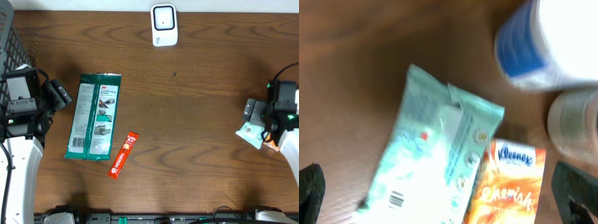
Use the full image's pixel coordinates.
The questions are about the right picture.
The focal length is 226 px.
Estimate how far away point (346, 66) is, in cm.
19.2
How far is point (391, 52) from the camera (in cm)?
19.7
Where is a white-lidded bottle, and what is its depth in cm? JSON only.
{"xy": [582, 28], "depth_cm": 13.4}
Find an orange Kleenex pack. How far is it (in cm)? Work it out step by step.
Pixel: (505, 186)
Opposite edges: (475, 181), (539, 195)
Span in pixels = sqrt((539 - 475)^2 + (195 - 181)^2) = 66 px
True span: about 5.3 cm
Depth = focal length * true span / span in pixels = 226 * 5.3 / 66 = 18.1 cm
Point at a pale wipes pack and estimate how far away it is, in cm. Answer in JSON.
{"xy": [423, 158], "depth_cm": 17.5}
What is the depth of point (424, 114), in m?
0.177
